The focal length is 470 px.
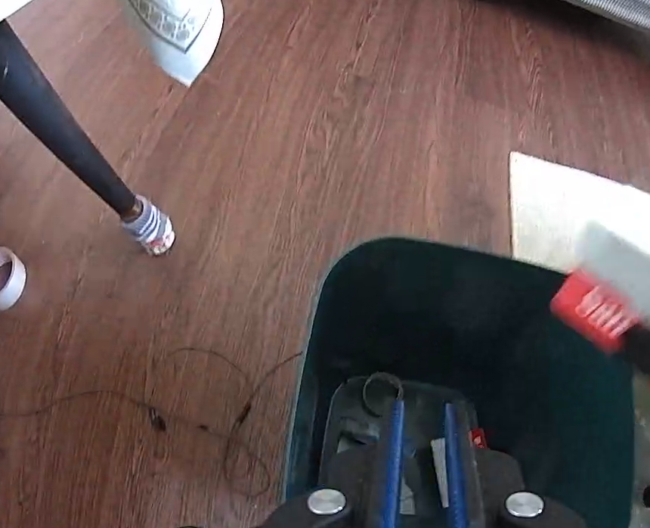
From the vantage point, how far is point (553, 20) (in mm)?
971

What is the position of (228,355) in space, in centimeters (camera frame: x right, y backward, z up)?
(-12.0, -55.4, -10.9)

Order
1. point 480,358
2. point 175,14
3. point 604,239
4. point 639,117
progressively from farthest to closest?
point 639,117 > point 480,358 > point 175,14 > point 604,239

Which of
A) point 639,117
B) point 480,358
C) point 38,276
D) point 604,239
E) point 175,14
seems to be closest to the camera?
point 604,239

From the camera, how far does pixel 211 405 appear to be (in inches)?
20.64

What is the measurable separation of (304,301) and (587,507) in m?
0.41

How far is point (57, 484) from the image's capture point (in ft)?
1.53

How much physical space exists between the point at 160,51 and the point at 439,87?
594 millimetres

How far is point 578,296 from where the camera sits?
132 millimetres

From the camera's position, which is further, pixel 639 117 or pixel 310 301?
pixel 639 117

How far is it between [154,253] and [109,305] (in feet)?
0.31

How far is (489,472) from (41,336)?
0.64 metres

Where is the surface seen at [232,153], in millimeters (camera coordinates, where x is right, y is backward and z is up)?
(-148, -700, 170)

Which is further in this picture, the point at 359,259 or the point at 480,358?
the point at 480,358

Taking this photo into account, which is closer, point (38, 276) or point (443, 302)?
point (443, 302)

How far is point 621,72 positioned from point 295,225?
2.932 ft

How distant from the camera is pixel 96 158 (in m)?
0.44

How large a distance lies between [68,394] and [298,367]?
31.1 cm

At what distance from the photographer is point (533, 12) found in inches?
38.53

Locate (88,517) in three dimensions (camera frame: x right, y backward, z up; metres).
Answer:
(-0.307, -0.451, -0.291)

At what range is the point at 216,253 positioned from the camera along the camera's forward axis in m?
0.62

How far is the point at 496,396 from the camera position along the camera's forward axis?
47.4 centimetres

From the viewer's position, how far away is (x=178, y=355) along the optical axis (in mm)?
552
